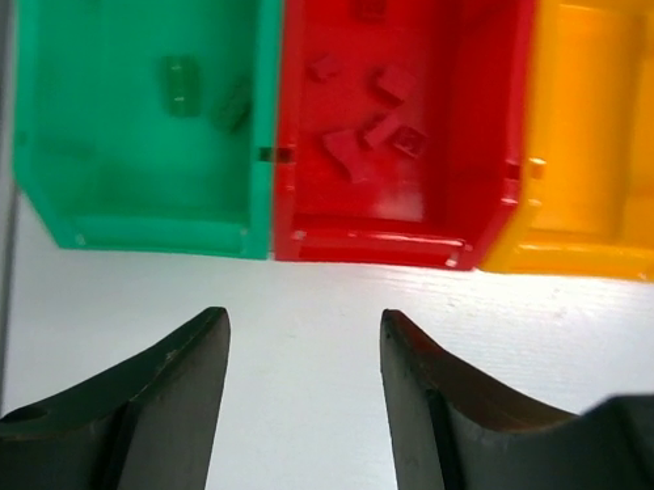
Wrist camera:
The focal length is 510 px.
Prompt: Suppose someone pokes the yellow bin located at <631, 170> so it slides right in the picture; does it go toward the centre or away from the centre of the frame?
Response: Away from the centre.

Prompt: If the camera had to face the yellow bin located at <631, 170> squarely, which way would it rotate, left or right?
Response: Right.

